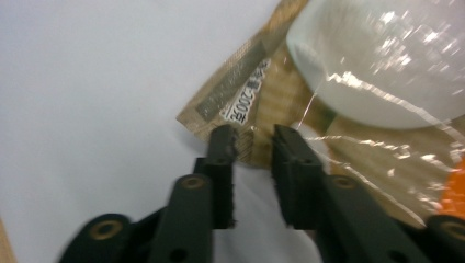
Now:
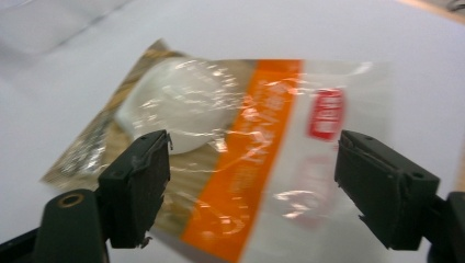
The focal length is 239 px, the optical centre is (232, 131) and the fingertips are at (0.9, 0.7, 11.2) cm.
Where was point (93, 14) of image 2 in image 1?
out of view
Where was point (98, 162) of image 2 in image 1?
[246, 109]
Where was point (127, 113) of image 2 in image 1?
[304, 43]
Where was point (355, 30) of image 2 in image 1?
out of view
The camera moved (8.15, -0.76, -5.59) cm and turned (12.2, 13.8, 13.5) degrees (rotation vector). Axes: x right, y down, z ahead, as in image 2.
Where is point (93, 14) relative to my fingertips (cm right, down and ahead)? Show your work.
In image 1: out of view, so can't triangulate
Depth: about 25.2 cm
Right of the camera = (x - centre x) * depth / focal length = (93 - 232) * 25.2 / 239 = -14.7 cm
Down from the camera = (y - centre y) * depth / focal length = (14 - 131) * 25.2 / 239 = -12.3 cm
Offset = (right, down, depth) - fingertips = (-14.7, -12.3, 25.2) - (0.9, 0.7, 11.2) = (-15.6, -13.0, 14.0) cm
Is that point where the fingertips would close? no
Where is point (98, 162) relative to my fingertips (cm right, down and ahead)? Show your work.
In image 1: (246, 109)
Lens distortion: small
With the camera's turn undone = (246, 109) rotated by (-12.2, -13.8, -13.5) degrees = (189, 164)
Parallax in x = 189 - 98 = 91 px
Pixels from centre = 189 - 232 = -43 px
Depth = (focal length * move right - pixels from centre * move ahead) / parallax = (239 * 8.15 - (-43) * (-5.59)) / 91 = (1947.85 - 240.37) / 91 = 1707.48 / 91 = 18.8 cm
Right of the camera = (x - centre x) * depth / focal length = (98 - 232) * 18.8 / 239 = -10.5 cm
Down from the camera = (y - centre y) * depth / focal length = (162 - 131) * 18.8 / 239 = 2.4 cm
Offset = (right, down, depth) - fingertips = (-10.5, 2.4, 18.8) - (0.9, 0.7, 11.2) = (-11.4, 1.7, 7.6) cm
Is that point where the fingertips would close? no
